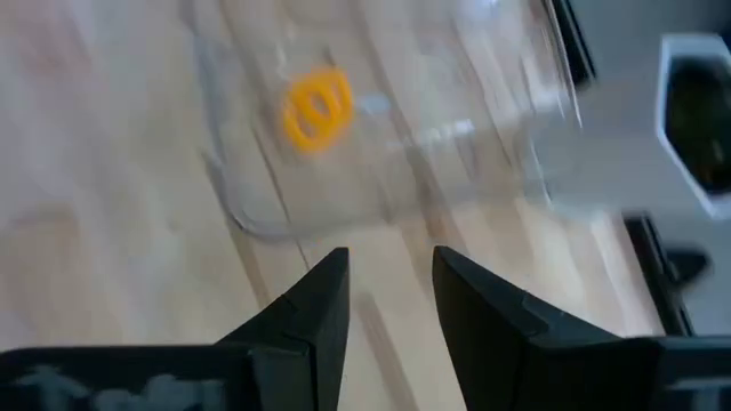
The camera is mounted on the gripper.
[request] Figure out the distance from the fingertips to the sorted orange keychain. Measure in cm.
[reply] approximately 22cm
